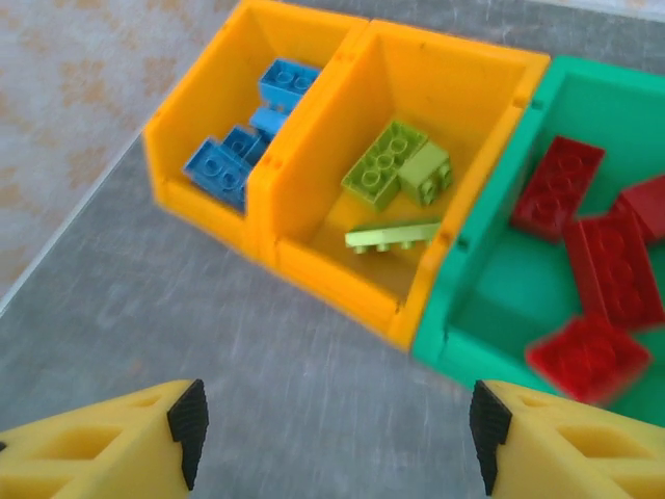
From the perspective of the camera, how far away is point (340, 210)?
31.5 cm

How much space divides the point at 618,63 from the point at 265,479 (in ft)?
1.26

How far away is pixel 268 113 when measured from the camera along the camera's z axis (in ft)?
1.09

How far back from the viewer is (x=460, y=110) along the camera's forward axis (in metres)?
0.29

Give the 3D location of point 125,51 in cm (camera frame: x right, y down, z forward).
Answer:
(-23.8, -21.9, 45.2)

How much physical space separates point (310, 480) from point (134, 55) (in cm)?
47.3

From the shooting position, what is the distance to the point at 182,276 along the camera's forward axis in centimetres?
34.1

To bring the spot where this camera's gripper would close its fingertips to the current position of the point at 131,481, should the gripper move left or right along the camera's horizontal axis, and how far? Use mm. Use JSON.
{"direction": "left", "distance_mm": 32}

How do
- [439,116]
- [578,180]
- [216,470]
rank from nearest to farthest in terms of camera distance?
[578,180] → [216,470] → [439,116]

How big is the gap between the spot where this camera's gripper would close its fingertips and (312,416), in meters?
0.19

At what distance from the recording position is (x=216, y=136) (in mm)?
349

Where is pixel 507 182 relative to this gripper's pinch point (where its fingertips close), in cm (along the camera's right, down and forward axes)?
(8.6, -6.7, 11.2)

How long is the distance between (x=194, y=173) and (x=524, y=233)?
0.24 meters

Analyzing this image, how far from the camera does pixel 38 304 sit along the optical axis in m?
0.38

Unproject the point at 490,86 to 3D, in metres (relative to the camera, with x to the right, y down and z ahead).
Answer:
(0.097, -0.100, 0.253)

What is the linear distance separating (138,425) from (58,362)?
1.160ft

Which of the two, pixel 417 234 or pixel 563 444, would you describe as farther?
pixel 417 234

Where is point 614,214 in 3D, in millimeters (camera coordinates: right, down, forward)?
(155, -17, 224)

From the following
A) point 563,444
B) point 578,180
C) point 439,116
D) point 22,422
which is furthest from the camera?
point 22,422

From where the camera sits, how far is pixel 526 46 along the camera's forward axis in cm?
32.6

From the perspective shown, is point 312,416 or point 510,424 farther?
point 312,416

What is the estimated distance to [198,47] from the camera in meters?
0.52

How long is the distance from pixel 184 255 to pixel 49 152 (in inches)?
8.98

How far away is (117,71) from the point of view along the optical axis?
1.493 feet

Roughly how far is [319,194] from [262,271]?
78mm

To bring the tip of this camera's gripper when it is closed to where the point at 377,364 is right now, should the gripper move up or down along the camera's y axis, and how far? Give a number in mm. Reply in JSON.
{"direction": "down", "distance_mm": 43}
